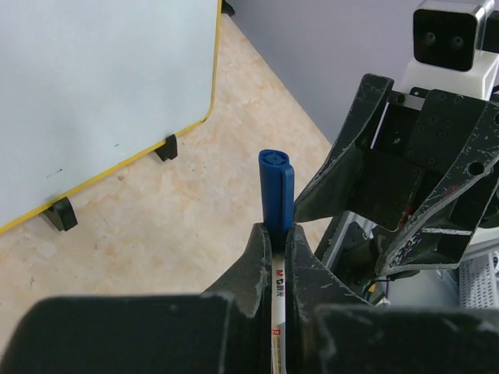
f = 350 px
**Identify the one closer to the camera: the whiteboard at 72,73 or the blue marker cap at 273,159. Use a full sentence.**
Of the blue marker cap at 273,159 and the whiteboard at 72,73, the one nearer the lens is the blue marker cap.

**Longest side of the blue marker cap at 273,159 — how long? I need it in m. Use a full sentence.**
The longest side of the blue marker cap at 273,159 is approximately 0.040 meters.

**Quick check: width of the blue marker cap at 273,159? I need it in m. Use a full sentence.**
The physical width of the blue marker cap at 273,159 comes out to 0.012 meters.

